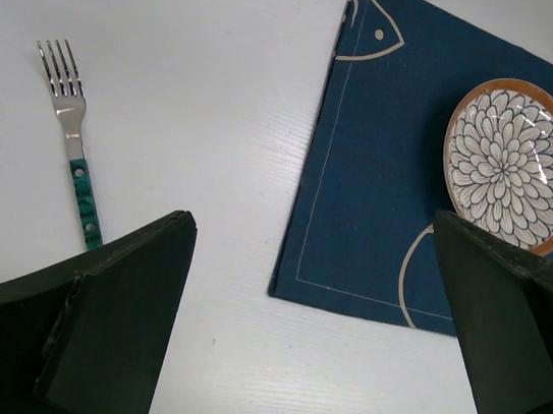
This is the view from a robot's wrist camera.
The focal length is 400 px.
Input: How far forward is the fork, measured from the fingertips along where the gripper points?
Output: approximately 18 cm
Input: How far forward is the placemat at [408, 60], measured from the fingertips along where the gripper points?
Output: approximately 31 cm
Input: How far forward is the plate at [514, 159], measured from the fingertips along where the gripper points?
Output: approximately 24 cm
Input: How far forward is the green riveted handle, measured from the fingertips along where the gripper points?
Output: approximately 13 cm
Input: Which way is the green riveted handle from the fingertips, left or right, and how far?
Output: left 20 cm
